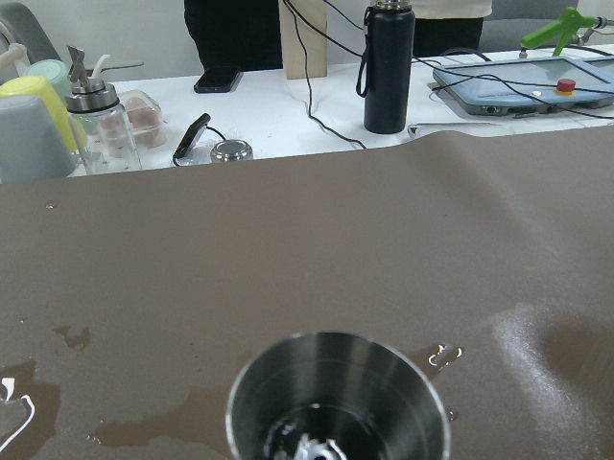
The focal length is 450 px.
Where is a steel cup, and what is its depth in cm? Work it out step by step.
Position in the image: (337, 407)
Opposite edges: (228, 395), (437, 395)
Size in pixels = 437 - 228 = 209 px
Actual size ≈ 9.2 cm
Distance = focal length * actual size / size in pixels = 450 * 9.2 / 209 = 19.8 cm
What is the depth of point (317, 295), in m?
0.29
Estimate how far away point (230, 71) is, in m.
1.04
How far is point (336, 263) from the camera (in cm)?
31.8
